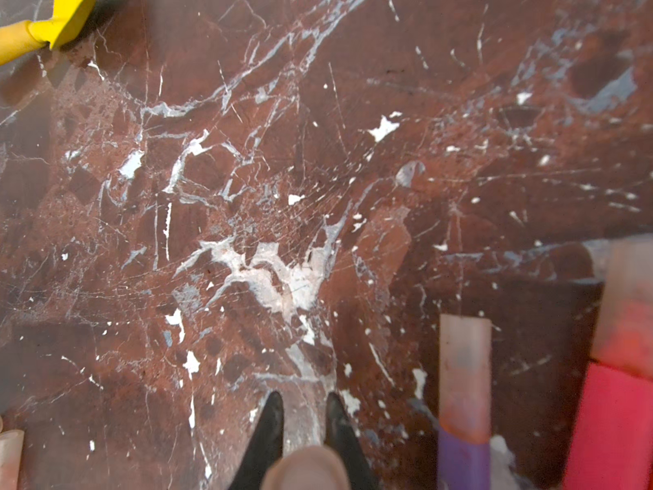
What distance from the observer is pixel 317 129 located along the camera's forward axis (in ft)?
0.45

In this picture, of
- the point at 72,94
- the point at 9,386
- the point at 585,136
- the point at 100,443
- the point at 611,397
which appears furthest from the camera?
the point at 72,94

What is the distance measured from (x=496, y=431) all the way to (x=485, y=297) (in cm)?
4.3

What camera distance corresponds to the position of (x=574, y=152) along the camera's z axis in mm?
108

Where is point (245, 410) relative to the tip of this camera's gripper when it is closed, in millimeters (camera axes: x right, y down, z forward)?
(-28, 21, 32)

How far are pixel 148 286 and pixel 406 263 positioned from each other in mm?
141

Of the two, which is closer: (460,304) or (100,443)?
(460,304)

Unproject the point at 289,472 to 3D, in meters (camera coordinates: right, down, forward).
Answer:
(-0.011, 0.061, 0.078)

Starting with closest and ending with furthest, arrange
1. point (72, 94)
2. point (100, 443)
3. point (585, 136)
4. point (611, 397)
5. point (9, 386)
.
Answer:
point (611, 397), point (585, 136), point (100, 443), point (9, 386), point (72, 94)

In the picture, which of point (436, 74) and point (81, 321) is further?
point (81, 321)

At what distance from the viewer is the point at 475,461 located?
0.09 metres

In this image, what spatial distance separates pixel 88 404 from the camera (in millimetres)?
151

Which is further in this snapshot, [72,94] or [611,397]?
[72,94]

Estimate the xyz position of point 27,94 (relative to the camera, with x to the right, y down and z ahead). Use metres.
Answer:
(-0.260, -0.123, 0.216)

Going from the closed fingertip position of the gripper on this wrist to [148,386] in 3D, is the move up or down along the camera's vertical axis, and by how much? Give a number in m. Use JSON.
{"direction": "down", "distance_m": 0.021}

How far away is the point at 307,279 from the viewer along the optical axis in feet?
0.42

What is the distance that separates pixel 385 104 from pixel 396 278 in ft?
0.24

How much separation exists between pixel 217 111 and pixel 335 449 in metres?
0.16

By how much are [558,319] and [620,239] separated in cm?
3.1

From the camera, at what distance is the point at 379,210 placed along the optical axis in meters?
0.12

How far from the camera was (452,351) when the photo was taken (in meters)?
0.10

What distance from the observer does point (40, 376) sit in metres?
0.17

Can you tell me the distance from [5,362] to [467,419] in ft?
0.96

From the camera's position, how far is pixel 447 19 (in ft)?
0.42

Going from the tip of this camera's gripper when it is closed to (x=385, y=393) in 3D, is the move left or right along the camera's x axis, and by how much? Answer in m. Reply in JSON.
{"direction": "right", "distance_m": 0.033}

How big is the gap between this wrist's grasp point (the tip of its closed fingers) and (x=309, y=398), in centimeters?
2.7

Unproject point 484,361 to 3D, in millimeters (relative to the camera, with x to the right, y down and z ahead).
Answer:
(52, 36, 96)
